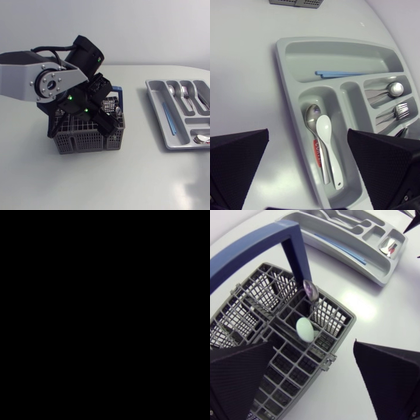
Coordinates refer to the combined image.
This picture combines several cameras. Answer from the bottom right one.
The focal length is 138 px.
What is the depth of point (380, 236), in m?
0.37
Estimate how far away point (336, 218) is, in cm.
41.7
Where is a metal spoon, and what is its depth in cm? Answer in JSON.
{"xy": [308, 287], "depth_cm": 13.0}
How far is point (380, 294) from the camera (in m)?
0.29
